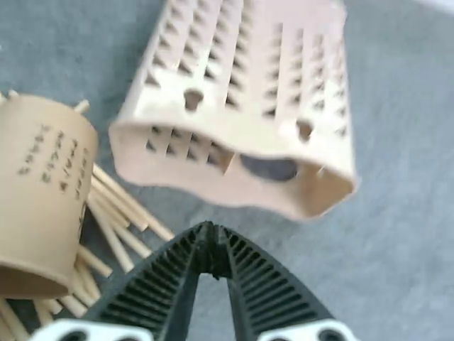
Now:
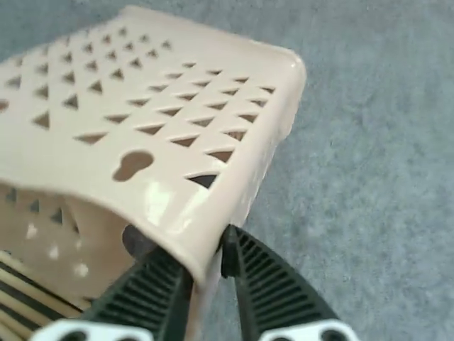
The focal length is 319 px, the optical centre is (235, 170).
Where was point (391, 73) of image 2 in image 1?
[410, 88]
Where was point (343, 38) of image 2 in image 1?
[377, 48]
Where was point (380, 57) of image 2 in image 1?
[404, 73]
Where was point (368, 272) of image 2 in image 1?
[356, 237]
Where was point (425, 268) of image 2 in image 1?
[403, 247]
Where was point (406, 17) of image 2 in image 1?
[432, 47]
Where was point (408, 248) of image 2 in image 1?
[393, 228]
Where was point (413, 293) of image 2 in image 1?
[389, 262]
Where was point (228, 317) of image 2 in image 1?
hidden
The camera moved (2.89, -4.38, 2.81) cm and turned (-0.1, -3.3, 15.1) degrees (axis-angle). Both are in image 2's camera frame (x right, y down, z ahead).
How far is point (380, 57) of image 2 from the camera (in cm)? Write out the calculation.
Match in image 1: (404, 73)
Lens distortion: small
Without the rotation = (404, 73) rotated by (0.1, 3.3, -15.1) degrees = (396, 25)
Disparity in y = 25 - 57 = -32 px
Pixels from centre = 25 - 170 = -145 px
Depth = (focal length * move down - pixels from centre * move ahead) / disparity = (319 * (-4.38) - (-145) * 2.81) / (-32) = (-1397.22 - (-407.45)) / (-32) = -989.77 / (-32) = 30.9 cm
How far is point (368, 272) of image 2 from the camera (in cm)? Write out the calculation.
Match in image 1: (356, 237)
Lens distortion: small
Without the rotation = (356, 237) rotated by (0.1, 3.3, -15.1) degrees = (391, 201)
Disparity in y = 201 - 272 = -71 px
Pixels from centre = 201 - 170 = 31 px
Depth = (focal length * move down - pixels from centre * move ahead) / disparity = (319 * (-4.38) - 31 * 2.81) / (-71) = (-1397.22 - 87.11) / (-71) = -1484.33 / (-71) = 20.9 cm
